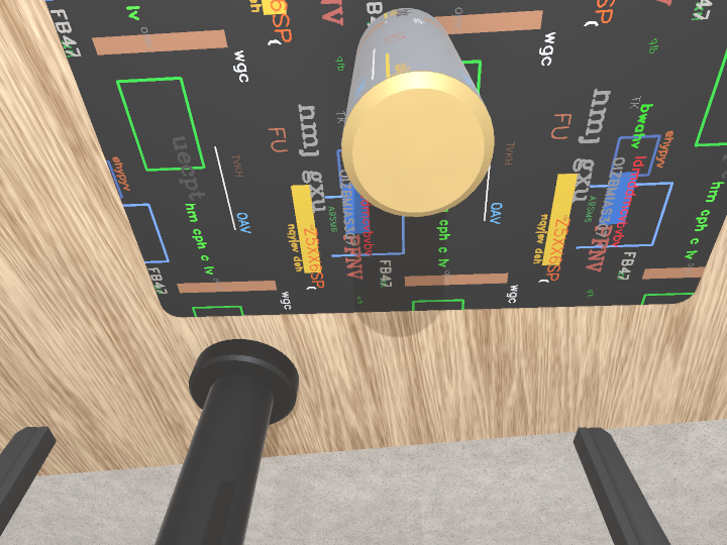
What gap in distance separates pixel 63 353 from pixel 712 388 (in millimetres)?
552

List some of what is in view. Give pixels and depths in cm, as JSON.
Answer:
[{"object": "can", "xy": [414, 118], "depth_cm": 16.6}]

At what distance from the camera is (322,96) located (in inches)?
11.61

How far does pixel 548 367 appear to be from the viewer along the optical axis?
422mm

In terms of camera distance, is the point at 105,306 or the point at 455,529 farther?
the point at 455,529

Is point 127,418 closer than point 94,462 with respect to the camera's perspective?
Yes

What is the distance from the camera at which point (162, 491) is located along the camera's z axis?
191.8cm

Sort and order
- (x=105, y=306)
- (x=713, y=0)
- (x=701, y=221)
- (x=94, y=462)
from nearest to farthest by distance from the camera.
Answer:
(x=713, y=0) → (x=701, y=221) → (x=105, y=306) → (x=94, y=462)

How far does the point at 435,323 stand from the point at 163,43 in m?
0.264

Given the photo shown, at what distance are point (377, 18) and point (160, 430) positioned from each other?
41.4 cm

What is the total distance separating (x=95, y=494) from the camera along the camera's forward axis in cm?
194.4

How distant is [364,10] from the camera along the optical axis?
26.8 cm

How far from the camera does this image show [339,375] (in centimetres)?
43.5

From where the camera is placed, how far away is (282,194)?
1.092 ft

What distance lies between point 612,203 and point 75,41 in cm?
33.7

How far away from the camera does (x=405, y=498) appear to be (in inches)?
74.75

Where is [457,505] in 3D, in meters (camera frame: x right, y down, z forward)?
(0.358, 0.883, 1.917)

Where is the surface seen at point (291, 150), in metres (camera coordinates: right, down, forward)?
(-0.045, -0.076, 0.315)
